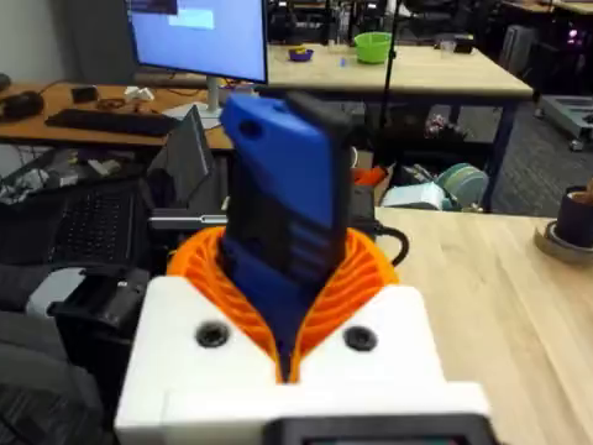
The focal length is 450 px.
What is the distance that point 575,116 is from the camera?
393.3 centimetres

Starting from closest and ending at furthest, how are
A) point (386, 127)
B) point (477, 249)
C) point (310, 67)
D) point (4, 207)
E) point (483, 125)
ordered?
point (477, 249)
point (4, 207)
point (310, 67)
point (386, 127)
point (483, 125)

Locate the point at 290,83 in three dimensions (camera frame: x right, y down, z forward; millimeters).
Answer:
(-27, -635, 2050)

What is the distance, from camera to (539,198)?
302.5 cm

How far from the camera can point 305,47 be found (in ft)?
8.46

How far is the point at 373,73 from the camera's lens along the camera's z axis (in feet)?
7.41

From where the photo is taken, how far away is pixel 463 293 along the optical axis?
2.362 ft

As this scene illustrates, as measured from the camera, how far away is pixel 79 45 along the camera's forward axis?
109.77 inches

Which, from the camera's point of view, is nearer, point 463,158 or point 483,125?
point 463,158

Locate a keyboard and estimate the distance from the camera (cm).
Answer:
(111, 120), 144.9 cm

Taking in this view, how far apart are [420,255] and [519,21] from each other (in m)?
5.30

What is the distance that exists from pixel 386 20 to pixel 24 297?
3105mm

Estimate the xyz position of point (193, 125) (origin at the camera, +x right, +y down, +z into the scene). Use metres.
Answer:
(-0.188, -0.177, 0.810)

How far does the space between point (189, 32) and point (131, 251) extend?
107.3cm

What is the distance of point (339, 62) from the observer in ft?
7.97

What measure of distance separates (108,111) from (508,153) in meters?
3.15

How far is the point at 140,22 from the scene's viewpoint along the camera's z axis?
1.62 meters

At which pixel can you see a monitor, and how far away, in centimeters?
(199, 30), 151.1 centimeters

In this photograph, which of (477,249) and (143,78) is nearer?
(477,249)
